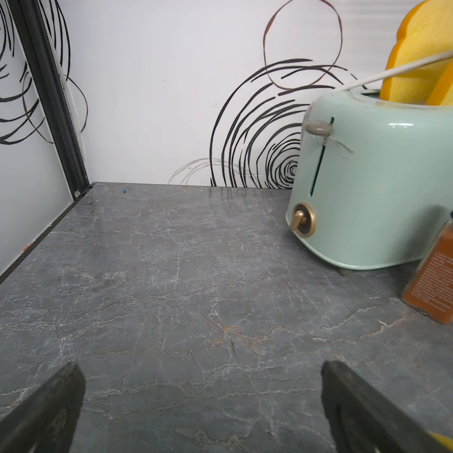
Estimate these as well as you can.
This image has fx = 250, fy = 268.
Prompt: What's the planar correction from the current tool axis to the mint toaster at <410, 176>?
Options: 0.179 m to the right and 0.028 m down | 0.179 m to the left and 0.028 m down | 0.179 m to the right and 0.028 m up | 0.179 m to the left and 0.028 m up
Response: 0.179 m to the right and 0.028 m up

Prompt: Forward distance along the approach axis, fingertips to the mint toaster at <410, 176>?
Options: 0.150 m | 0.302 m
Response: 0.150 m

